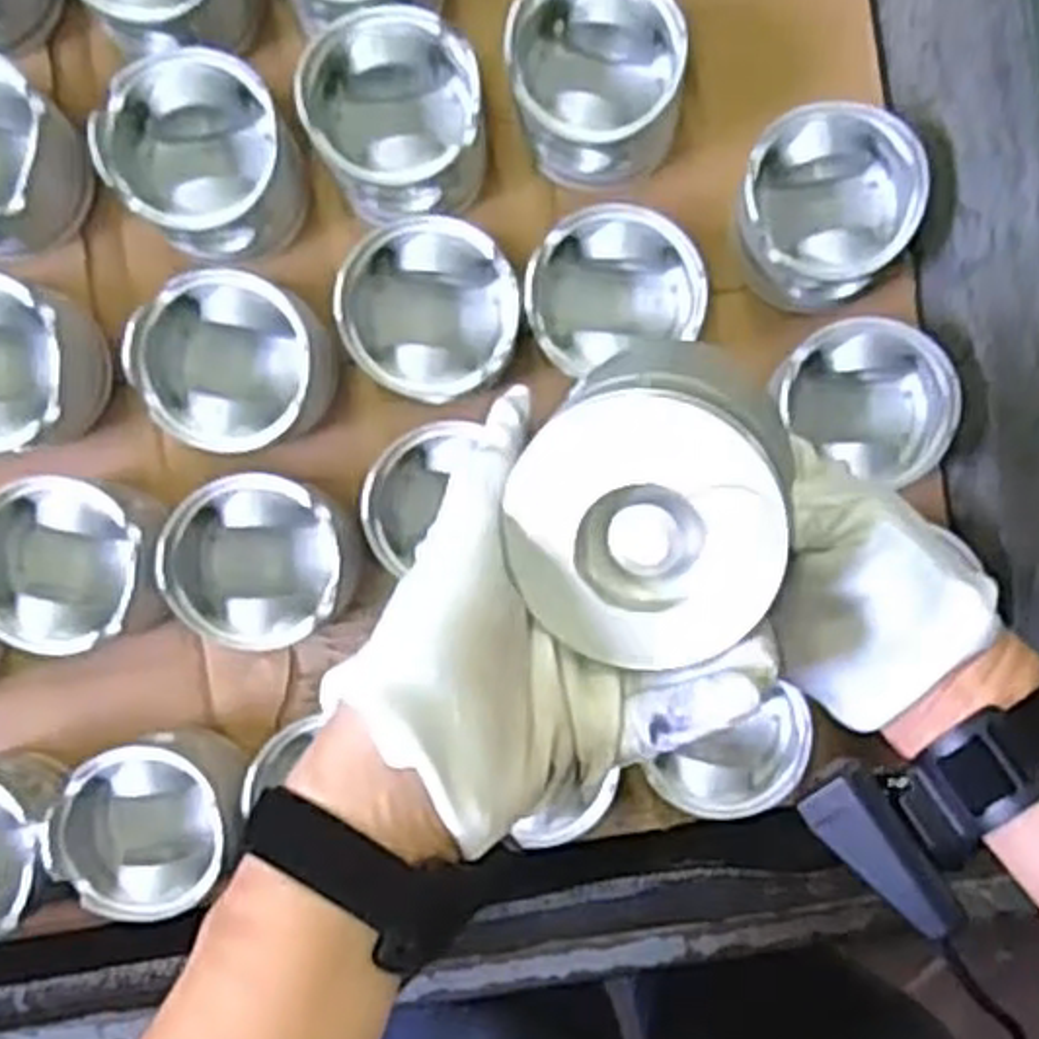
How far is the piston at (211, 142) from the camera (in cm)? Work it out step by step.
Edge pixels: (91, 154), (302, 154)
Real size ≈ 11.5 cm
Size in the image = 302 - 91 = 211 px
Focal length ≈ 1260 px
Depth = focal length * real size / size in the image = 1260 * 11.5 / 211 = 68.7 cm
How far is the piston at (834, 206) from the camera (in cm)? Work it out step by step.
Edge pixels: (830, 101), (830, 309)
Real size ≈ 11.4 cm
Size in the image = 309 - 101 = 208 px
Depth = focal length * real size / size in the image = 1260 * 11.4 / 208 = 69.1 cm
